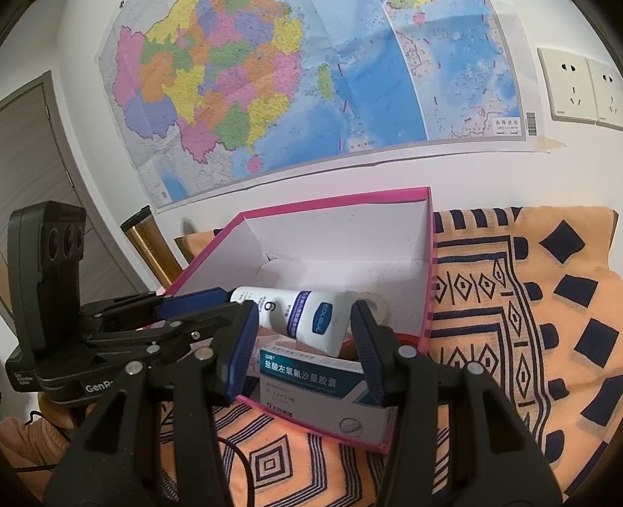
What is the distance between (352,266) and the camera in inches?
13.50

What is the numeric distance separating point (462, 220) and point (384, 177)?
117 mm

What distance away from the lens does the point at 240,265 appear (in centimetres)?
38.3

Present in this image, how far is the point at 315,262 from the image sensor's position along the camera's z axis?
1.253 ft

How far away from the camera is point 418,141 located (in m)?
0.249

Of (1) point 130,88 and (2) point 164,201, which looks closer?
(1) point 130,88

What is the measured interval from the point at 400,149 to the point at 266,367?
281 millimetres

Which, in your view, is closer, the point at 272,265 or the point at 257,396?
the point at 257,396

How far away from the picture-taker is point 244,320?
0.097 metres

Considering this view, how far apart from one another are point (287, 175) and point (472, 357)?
0.351 m

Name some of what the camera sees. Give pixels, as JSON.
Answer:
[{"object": "orange patterned cloth", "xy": [529, 313]}]

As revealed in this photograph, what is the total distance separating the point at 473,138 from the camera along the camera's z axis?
212mm

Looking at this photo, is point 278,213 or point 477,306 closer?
point 477,306

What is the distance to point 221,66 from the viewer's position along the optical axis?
278 millimetres

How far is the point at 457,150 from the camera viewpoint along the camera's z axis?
0.757 feet

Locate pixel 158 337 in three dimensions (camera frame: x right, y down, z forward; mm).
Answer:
(-78, 44, 102)

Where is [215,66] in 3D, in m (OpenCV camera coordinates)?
(-0.152, -0.300, 0.280)

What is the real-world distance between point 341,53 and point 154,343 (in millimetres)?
326
